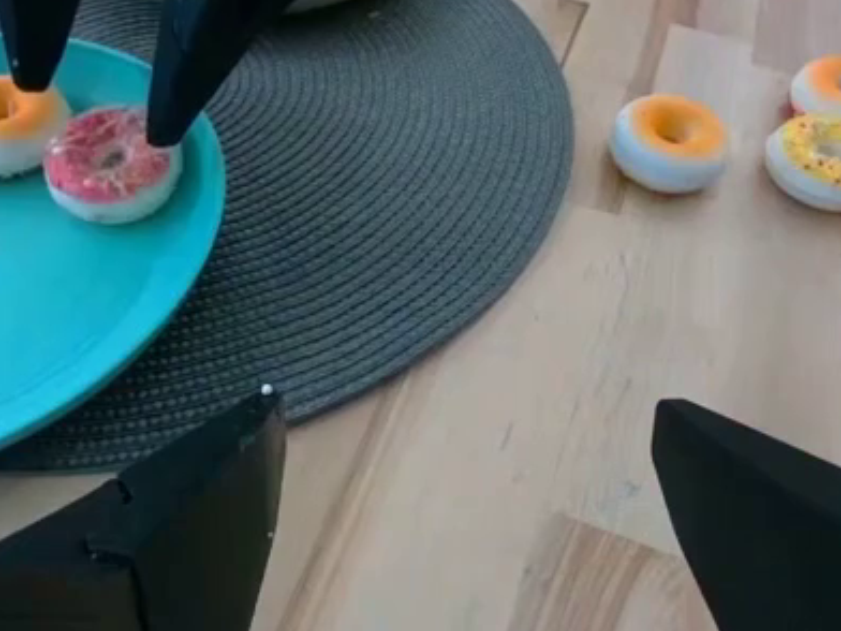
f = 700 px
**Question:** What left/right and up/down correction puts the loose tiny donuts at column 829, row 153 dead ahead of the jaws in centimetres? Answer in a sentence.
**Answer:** In its own frame, the gripper should go toward the loose tiny donuts at column 829, row 153 by 16.3 cm to the right and 1.6 cm up.

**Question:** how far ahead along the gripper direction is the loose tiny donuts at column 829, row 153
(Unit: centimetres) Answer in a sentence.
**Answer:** For the fingertips to be even with the loose tiny donuts at column 829, row 153, the arm must advance 19.9 cm.

